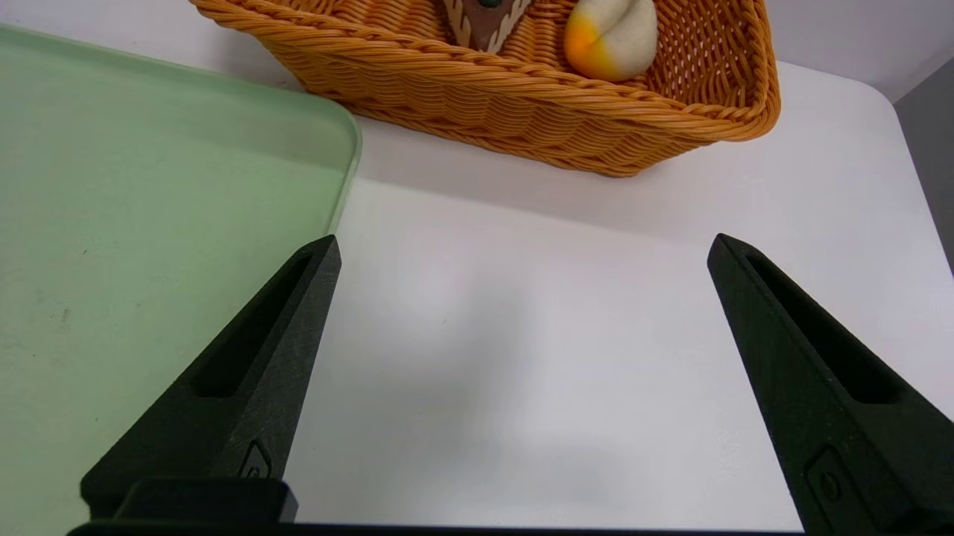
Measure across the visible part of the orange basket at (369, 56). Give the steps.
Physical span: about 26.1 cm
Opposite edges: (305, 88), (778, 88)
Span in the image = 778 - 305 = 473 px
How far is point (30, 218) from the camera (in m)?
0.240
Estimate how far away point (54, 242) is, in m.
0.237
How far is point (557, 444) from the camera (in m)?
0.237
